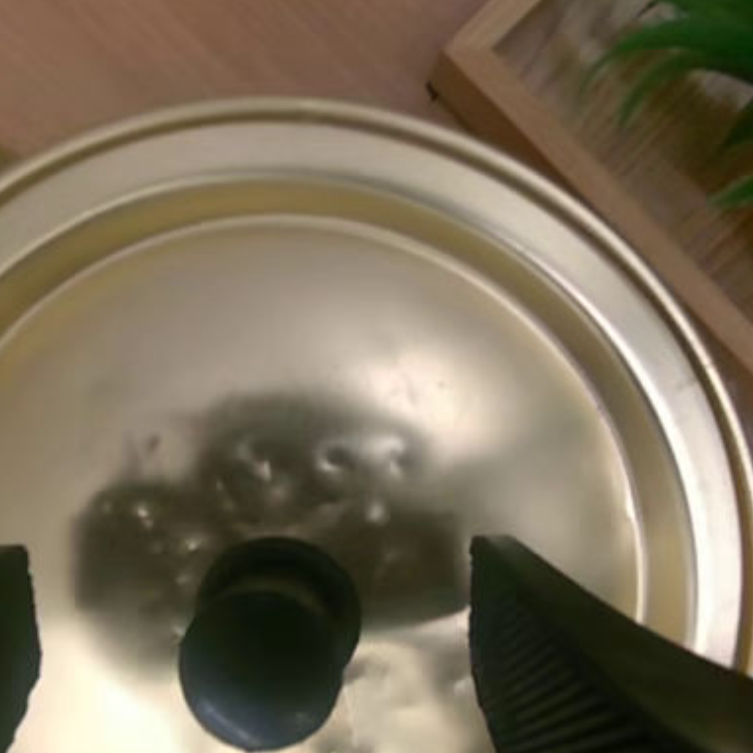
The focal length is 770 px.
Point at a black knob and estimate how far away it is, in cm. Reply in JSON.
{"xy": [271, 643], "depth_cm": 10.6}
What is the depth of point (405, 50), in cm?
19.7
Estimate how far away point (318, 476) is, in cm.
13.2
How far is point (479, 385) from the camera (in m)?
0.133
